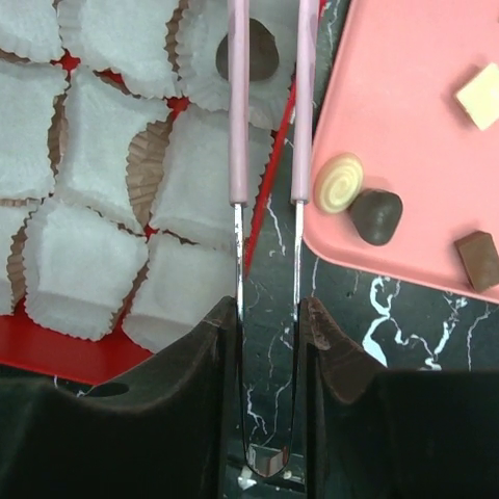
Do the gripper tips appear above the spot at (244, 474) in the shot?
Yep
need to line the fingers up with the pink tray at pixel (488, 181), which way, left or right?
Right
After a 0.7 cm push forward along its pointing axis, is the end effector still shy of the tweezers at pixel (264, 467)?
Yep
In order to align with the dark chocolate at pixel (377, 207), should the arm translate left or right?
Right
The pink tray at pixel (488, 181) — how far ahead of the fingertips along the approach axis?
13.3 cm
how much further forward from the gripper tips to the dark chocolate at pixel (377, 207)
10.8 cm
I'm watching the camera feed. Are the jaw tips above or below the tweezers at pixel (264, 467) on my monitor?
Above
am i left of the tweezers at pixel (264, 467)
Nope
